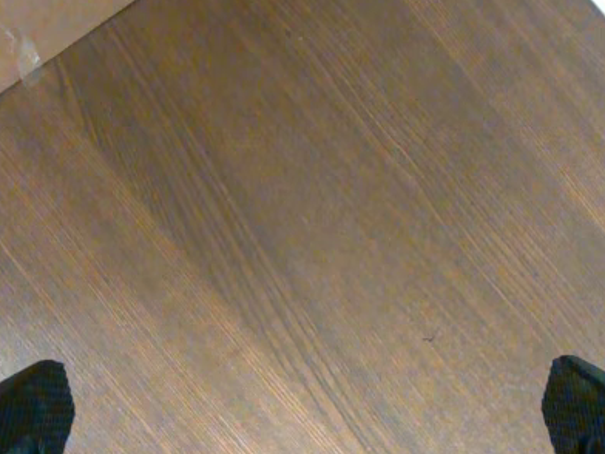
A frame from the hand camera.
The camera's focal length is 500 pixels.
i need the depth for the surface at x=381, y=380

39 cm

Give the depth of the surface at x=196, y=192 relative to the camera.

39 cm

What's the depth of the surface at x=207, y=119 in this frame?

39 cm

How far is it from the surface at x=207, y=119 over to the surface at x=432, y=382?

27 cm

